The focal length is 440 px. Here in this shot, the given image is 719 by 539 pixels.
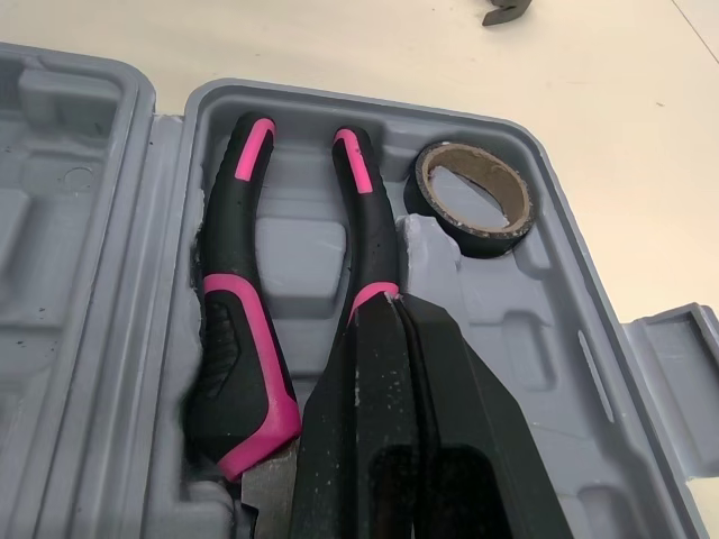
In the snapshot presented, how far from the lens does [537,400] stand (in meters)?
0.117

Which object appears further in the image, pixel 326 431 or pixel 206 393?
pixel 206 393

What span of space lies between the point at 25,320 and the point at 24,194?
31mm

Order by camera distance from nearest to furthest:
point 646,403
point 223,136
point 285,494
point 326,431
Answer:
point 326,431, point 285,494, point 646,403, point 223,136

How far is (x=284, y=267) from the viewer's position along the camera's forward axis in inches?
4.65

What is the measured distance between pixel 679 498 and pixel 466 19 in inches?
8.95

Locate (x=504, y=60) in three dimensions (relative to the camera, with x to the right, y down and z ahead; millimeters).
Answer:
(73, -107, 219)

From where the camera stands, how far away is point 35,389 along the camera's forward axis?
0.269 ft

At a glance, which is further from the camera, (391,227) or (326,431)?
(391,227)

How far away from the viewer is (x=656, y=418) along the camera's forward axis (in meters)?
0.106

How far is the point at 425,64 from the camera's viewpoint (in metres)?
0.199

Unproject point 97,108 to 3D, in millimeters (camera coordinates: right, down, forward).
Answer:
(-72, -45, 120)

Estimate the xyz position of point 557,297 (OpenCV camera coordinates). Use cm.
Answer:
(6.0, 0.7, 13.3)

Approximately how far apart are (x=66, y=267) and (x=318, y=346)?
6.4 cm

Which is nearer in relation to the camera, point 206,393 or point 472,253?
point 206,393

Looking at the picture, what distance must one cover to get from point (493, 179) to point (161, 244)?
0.108 meters

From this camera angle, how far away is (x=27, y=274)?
0.334ft

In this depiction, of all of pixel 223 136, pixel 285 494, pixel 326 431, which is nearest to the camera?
pixel 326 431

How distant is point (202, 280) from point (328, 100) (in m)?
0.072

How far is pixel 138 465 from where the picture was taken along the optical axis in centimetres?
7.8

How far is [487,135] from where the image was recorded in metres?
0.152

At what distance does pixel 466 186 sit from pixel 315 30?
0.345 feet

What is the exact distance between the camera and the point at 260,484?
8.5cm
